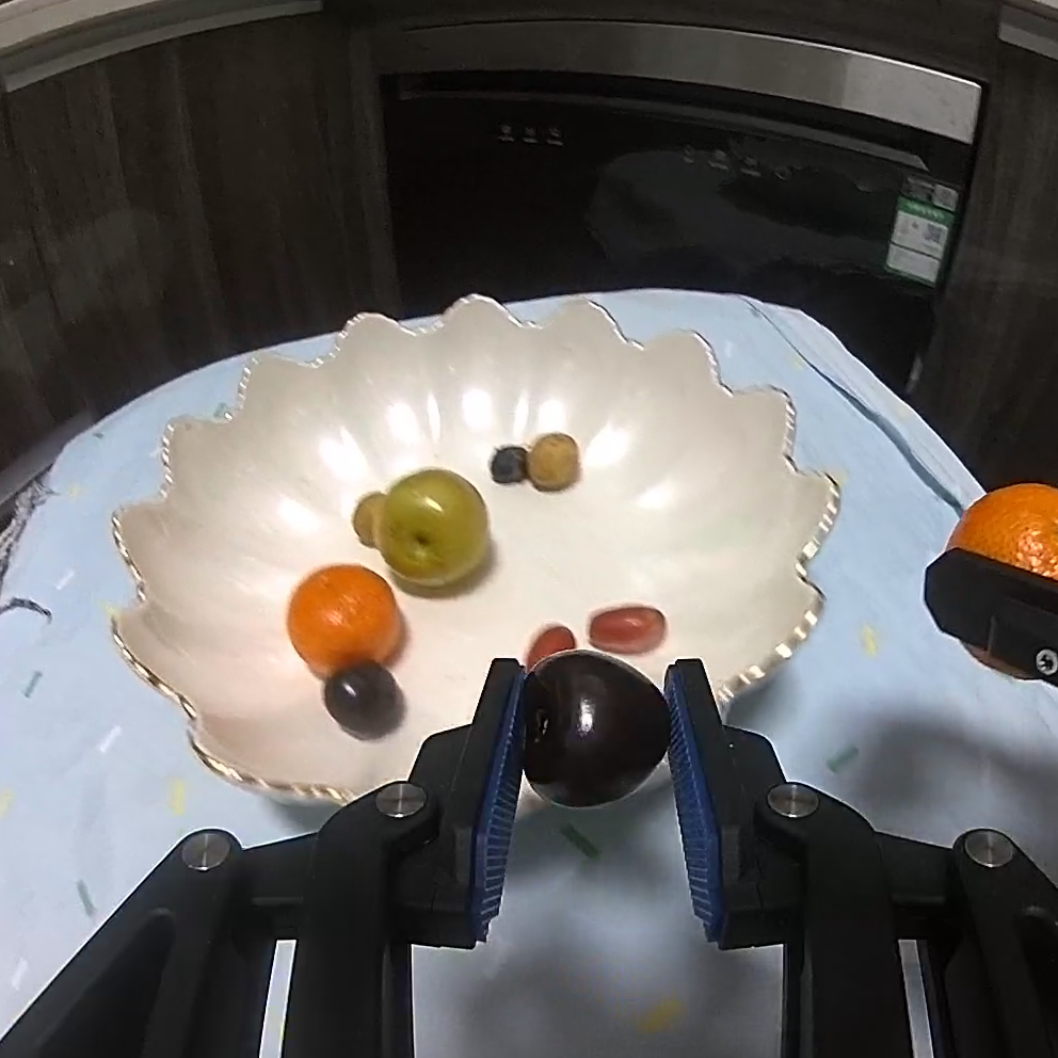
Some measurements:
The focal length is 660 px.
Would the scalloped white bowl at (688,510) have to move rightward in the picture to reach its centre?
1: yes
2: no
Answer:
2
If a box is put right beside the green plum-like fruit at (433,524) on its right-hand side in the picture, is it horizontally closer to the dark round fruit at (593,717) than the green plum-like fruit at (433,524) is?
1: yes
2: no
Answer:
1
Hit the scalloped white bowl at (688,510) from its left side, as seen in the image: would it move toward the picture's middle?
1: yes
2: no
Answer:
2
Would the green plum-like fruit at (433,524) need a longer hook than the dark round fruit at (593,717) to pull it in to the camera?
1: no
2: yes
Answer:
2
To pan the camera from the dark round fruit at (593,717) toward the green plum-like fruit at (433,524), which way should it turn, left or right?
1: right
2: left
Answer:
2
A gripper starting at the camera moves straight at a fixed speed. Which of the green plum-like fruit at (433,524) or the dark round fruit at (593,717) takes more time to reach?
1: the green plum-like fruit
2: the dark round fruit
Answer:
1
